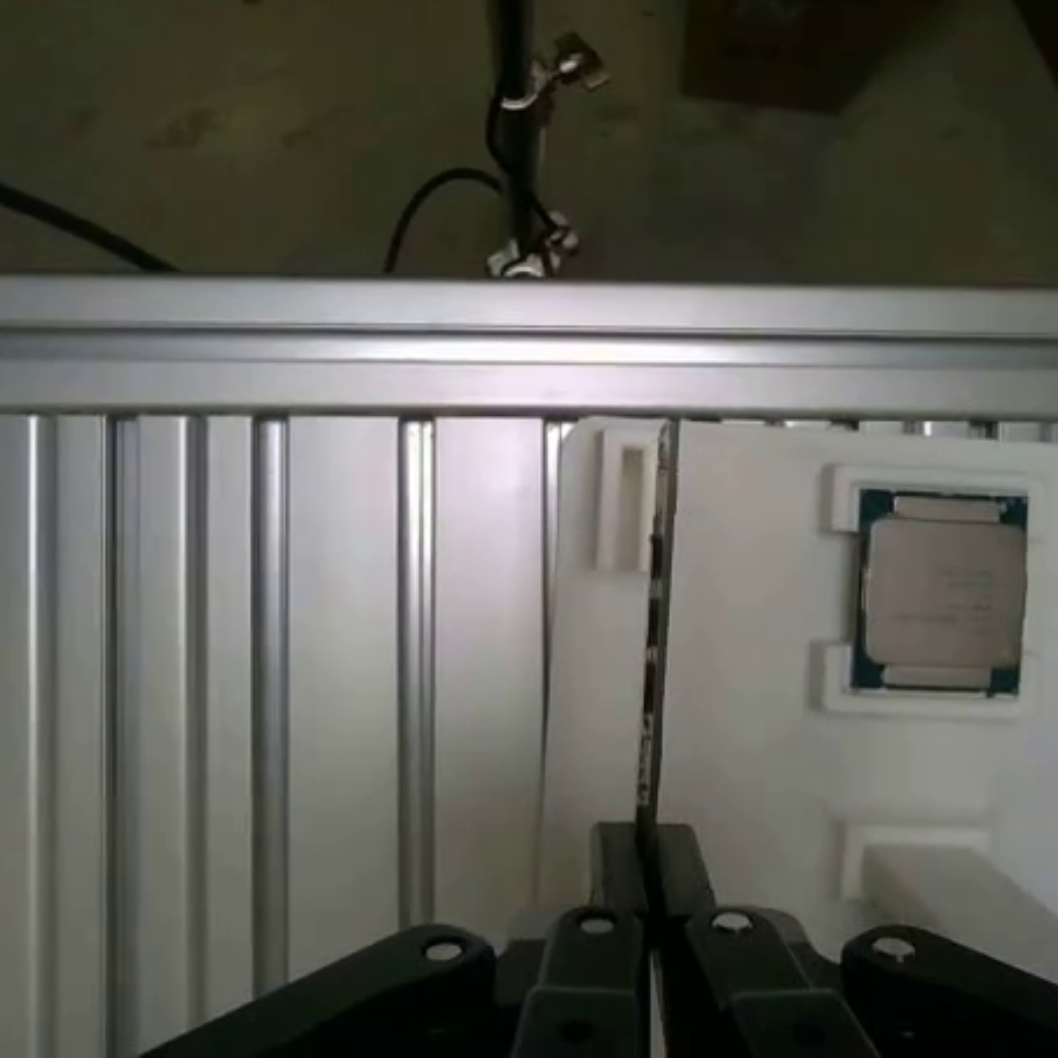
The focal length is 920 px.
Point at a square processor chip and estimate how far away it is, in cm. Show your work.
Pixel: (939, 626)
Opposite edges: (935, 688), (945, 494)
Apparent size = √((945 − 935)² + (688 − 494)²) = 194 px
True size ≈ 5.0 cm
Depth = focal length × true size ÷ apparent size = 920 × 5.0 ÷ 194 = 23.7 cm
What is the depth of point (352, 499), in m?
0.251
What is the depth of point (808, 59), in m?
1.012
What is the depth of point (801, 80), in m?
1.063
